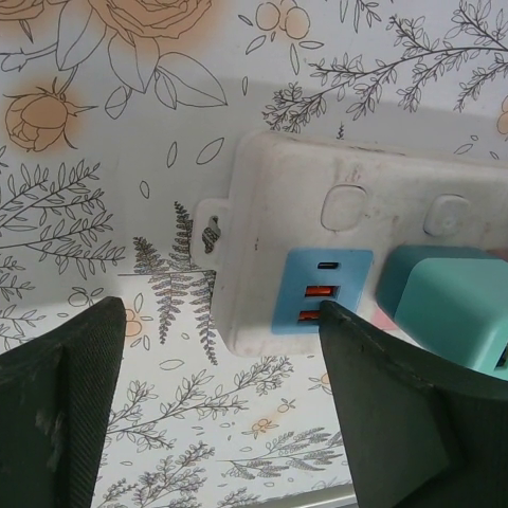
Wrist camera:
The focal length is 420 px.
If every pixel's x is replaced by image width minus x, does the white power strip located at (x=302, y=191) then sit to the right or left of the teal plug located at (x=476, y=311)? right
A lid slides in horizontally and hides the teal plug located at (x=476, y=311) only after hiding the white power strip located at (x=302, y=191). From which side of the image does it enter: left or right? left
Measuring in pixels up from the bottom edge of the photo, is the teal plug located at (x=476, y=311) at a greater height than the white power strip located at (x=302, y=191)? no
